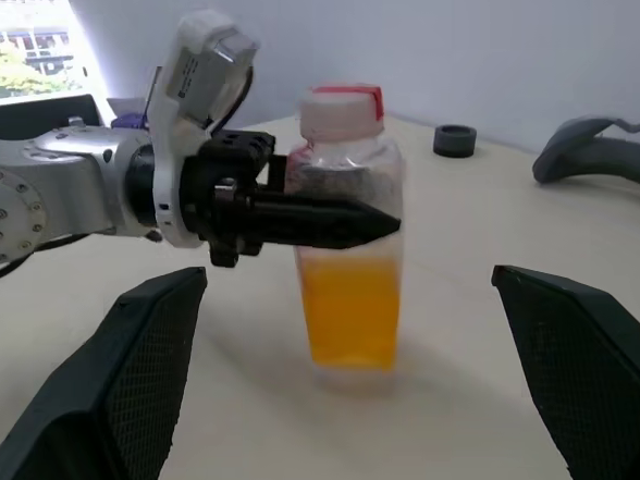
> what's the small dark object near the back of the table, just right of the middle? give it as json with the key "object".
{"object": "black ring-shaped item, like a roll of tape"}
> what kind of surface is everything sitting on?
it's a plain, pale cream or off-white tabletop.
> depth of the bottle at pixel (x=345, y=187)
21.2 cm
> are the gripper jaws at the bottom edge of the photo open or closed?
they're open, with a wide gap between them.
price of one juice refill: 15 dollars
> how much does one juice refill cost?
15 dollars
